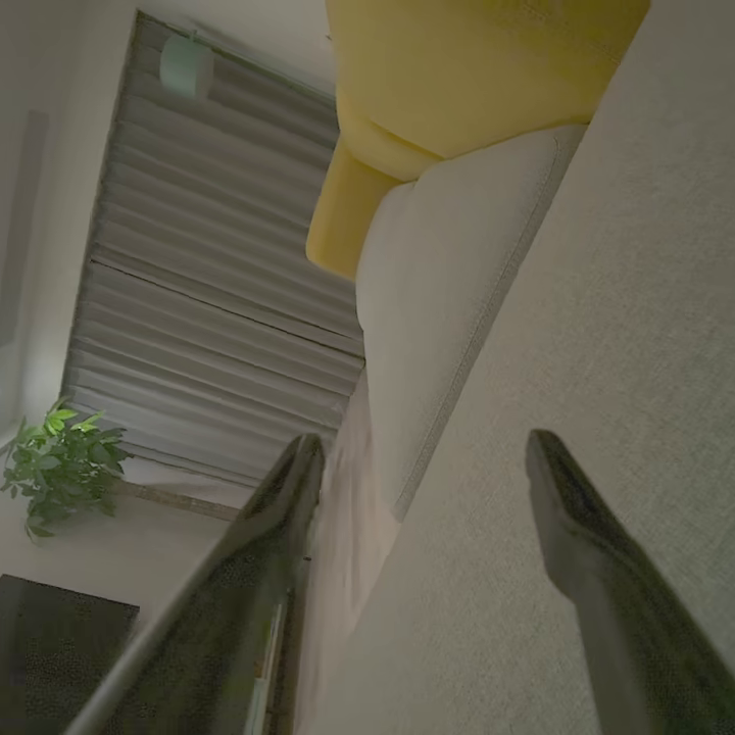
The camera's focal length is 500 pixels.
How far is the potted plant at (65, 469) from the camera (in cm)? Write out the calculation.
Actual size ≈ 63.6 cm
Endpoints: (46, 413), (79, 511)
Size in pixels = √((79 − 46)² + (511 − 413)²) = 103 px
Distance from the camera = focal length × actual size / size in pixels = 500 × 63.6 / 103 = 308.7 cm
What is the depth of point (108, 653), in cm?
234.9
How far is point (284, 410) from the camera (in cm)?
388.8
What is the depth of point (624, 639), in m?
0.066
